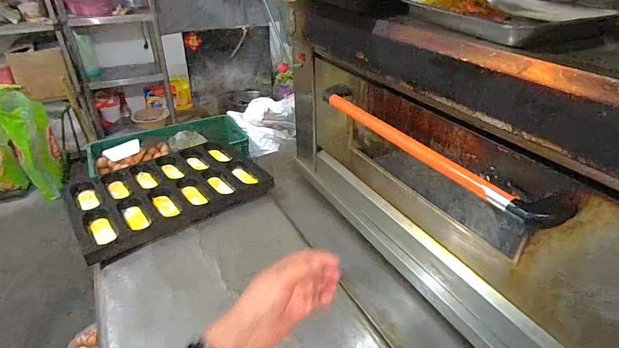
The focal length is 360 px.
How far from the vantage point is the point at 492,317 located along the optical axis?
75.6cm

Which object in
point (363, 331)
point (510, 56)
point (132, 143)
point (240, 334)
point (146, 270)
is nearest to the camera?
point (240, 334)

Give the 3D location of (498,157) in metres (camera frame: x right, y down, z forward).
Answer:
(0.329, -0.029, 0.631)

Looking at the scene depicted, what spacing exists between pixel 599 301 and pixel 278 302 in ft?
1.714

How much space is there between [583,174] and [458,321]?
18.24 inches

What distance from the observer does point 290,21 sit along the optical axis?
111.0cm

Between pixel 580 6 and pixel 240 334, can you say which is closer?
pixel 240 334

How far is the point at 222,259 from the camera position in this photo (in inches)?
40.12

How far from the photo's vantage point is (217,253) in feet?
3.399

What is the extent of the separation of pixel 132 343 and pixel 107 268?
259mm

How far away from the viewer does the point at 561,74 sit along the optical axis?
19.44 inches

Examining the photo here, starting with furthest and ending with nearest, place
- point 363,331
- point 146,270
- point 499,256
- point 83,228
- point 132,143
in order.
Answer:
point 132,143 > point 83,228 > point 146,270 > point 363,331 > point 499,256

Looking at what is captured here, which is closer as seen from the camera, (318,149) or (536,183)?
(536,183)

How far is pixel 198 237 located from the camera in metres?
1.089

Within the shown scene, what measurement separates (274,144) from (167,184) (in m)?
0.615

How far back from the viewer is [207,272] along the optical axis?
982 mm

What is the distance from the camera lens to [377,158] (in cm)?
97.9

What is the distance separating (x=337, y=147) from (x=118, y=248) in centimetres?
70.8

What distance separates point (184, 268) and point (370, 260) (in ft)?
1.691

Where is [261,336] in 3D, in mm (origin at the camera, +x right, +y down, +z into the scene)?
(-50, 166, 375)

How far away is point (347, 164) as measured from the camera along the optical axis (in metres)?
1.126

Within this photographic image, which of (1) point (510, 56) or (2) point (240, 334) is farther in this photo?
(1) point (510, 56)

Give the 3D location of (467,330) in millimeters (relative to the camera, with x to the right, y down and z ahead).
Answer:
(350, 347, 807)
